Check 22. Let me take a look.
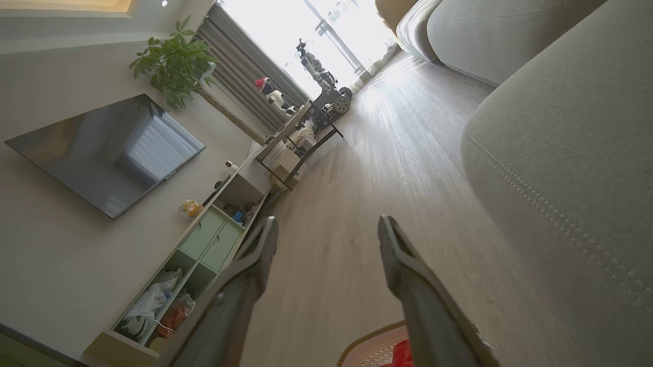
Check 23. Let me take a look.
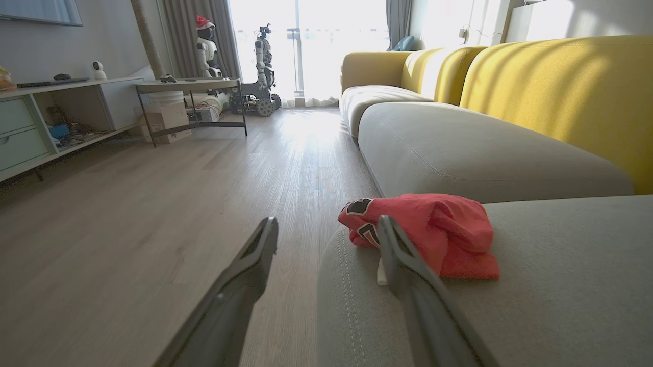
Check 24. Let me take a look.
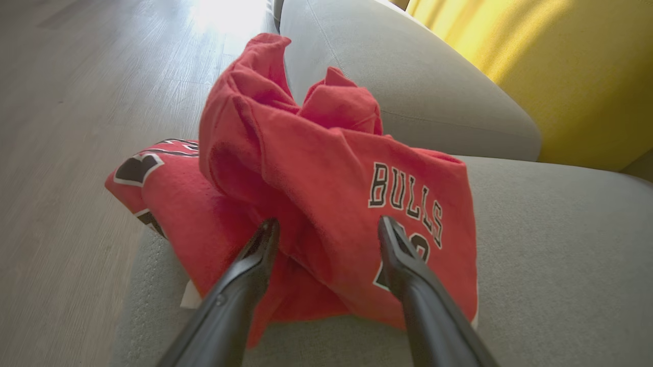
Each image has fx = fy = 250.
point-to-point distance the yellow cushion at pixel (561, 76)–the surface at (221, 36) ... 1.42 meters
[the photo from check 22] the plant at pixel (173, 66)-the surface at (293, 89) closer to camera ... the plant at pixel (173, 66)
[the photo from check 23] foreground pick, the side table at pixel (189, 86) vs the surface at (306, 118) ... the side table at pixel (189, 86)
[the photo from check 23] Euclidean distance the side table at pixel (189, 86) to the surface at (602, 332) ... 2.30 meters
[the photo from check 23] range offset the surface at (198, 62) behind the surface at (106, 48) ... 1.01 meters
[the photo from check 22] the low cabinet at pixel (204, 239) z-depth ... 1.74 meters
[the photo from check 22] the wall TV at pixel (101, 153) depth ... 1.96 meters
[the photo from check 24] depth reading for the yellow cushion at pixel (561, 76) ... 0.59 meters
